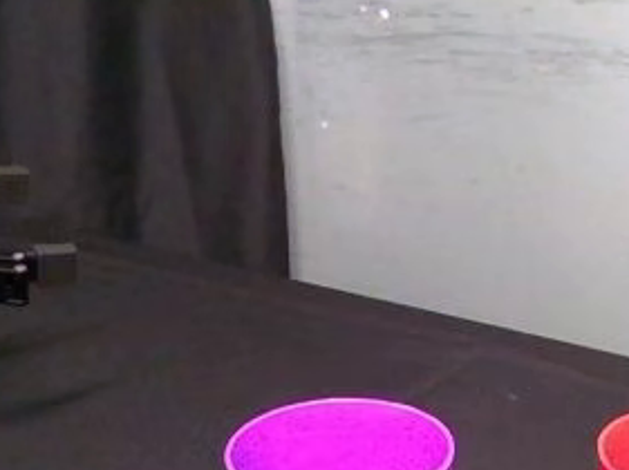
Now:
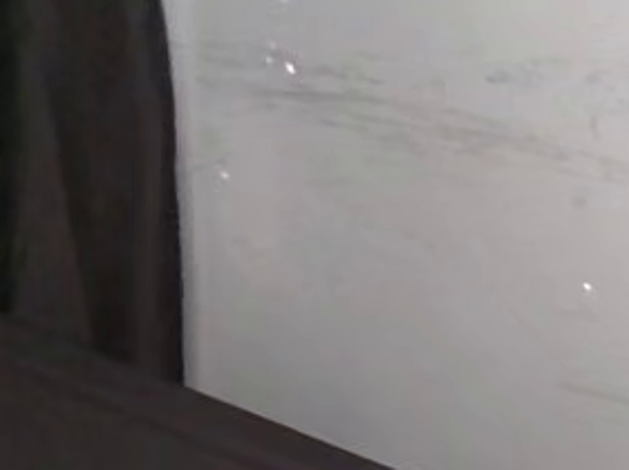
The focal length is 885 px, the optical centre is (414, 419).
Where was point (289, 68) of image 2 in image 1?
[383, 13]
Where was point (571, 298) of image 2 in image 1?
out of view
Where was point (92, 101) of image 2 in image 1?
[203, 61]
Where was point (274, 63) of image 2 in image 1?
[368, 11]
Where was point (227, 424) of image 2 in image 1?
[366, 308]
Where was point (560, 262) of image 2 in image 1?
out of view
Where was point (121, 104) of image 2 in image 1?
[230, 61]
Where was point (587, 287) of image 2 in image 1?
out of view
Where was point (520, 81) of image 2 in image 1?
out of view
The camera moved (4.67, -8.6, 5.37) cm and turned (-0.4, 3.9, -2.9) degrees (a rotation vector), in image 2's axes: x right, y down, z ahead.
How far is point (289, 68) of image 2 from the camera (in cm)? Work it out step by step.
In image 1: (383, 13)
Lens distortion: small
With the camera's turn undone = (383, 13) rotated by (0.4, -3.9, 2.9) degrees = (343, 1)
Disparity in y = 1 − 68 = -67 px
Pixels from centre = 1 − 419 = -418 px
Depth = (focal length × move down − pixels from centre × move ahead) ÷ disparity = (885 × (-8.6) − (-418) × 5.37) ÷ (-67) = (-7611 − (-2244.66)) ÷ (-67) = -5366.34 ÷ (-67) = 80.1 cm
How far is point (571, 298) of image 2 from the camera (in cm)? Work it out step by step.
In image 1: out of view, so can't triangulate
Estimated depth ≈ 73.1 cm
